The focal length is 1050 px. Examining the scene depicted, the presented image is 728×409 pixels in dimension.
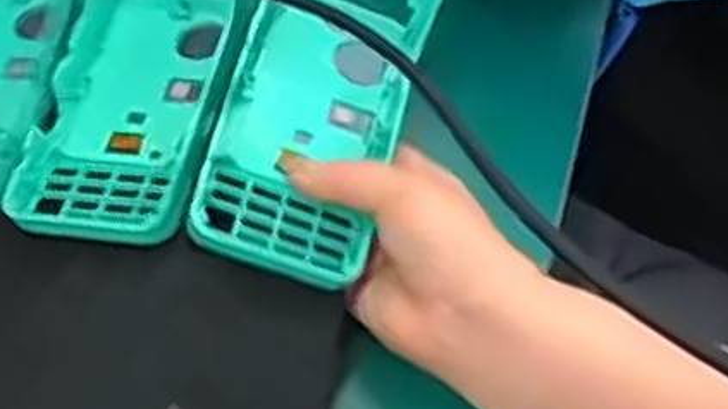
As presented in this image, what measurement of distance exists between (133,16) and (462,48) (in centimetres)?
21.2

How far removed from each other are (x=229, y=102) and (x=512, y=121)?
0.818 ft

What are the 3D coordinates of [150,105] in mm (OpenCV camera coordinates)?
(-100, -46, 485)

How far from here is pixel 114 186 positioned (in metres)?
0.459

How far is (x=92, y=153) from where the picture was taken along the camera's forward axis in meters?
0.468

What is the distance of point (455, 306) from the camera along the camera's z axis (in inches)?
15.74

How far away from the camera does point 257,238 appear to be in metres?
0.428

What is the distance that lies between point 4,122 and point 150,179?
0.297ft

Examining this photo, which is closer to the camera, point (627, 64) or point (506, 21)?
point (506, 21)

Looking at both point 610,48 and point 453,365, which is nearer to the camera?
point 453,365

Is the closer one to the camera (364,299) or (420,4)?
(364,299)

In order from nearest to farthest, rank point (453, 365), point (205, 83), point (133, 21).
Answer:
1. point (453, 365)
2. point (205, 83)
3. point (133, 21)

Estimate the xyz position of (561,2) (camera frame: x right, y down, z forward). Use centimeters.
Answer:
(11.7, -11.9, 61.8)

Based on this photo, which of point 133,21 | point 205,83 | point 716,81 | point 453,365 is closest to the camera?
point 453,365

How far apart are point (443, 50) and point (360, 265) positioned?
25.3cm

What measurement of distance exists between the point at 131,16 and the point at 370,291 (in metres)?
0.198

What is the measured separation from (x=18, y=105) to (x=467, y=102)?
276 mm

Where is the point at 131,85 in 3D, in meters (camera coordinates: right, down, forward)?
(-0.110, -0.057, 0.493)

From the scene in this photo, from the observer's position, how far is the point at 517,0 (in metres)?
0.620

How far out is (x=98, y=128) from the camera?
1.568 feet

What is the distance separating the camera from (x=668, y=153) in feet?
2.727

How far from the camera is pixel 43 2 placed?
0.528 m

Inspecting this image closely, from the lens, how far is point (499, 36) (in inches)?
24.92
